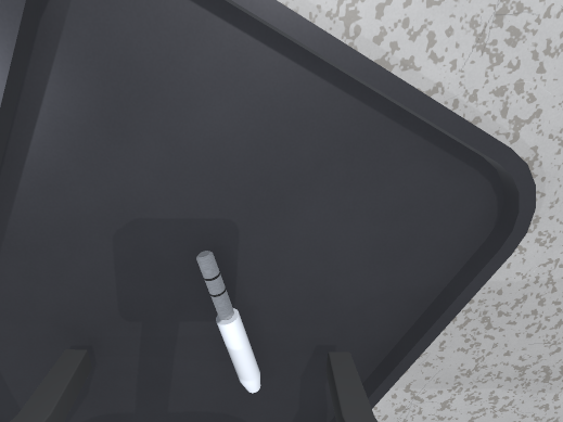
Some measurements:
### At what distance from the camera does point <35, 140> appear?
Approximately 11.1cm

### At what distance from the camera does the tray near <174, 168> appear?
Approximately 11.9cm

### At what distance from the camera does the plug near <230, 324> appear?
Approximately 13.6cm

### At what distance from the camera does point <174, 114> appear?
Approximately 11.2cm

